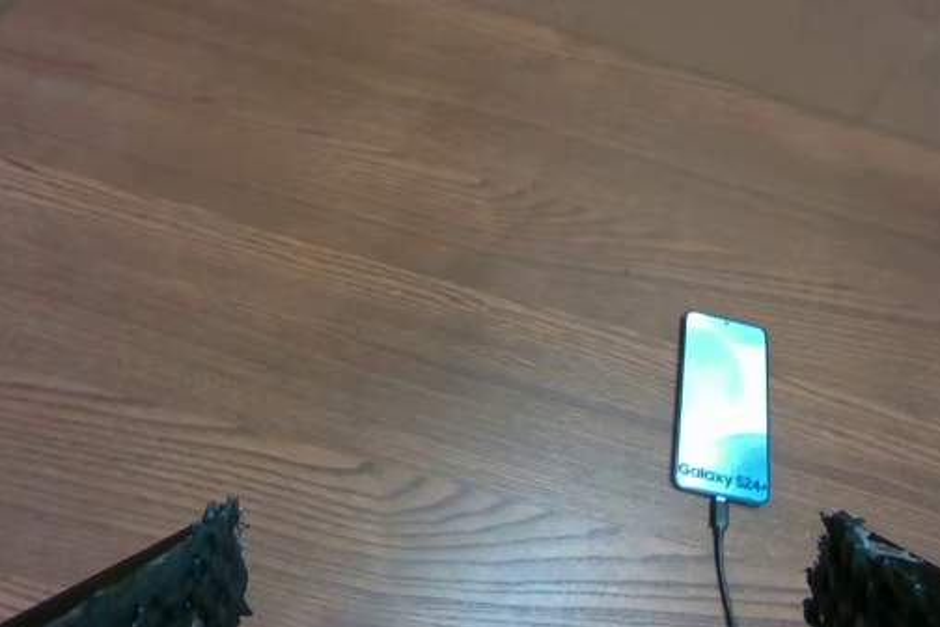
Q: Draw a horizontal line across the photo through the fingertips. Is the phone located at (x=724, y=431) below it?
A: No
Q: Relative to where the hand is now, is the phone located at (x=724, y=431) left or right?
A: Right
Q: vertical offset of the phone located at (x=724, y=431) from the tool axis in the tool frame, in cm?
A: Down: 20.4 cm
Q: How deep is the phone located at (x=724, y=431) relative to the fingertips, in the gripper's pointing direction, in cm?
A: About 32.4 cm
